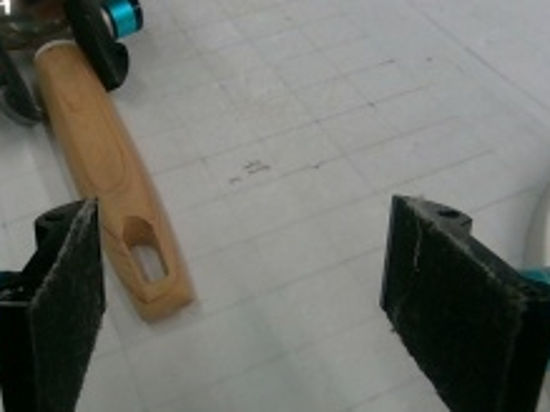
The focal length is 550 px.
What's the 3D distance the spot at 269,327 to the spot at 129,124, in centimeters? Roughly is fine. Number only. 10
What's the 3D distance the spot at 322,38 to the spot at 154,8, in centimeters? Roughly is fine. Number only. 8
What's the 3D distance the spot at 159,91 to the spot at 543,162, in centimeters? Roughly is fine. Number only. 14
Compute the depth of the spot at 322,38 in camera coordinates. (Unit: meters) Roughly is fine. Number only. 0.25
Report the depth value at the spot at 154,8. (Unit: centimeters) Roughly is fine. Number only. 26
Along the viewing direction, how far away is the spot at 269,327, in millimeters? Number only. 157
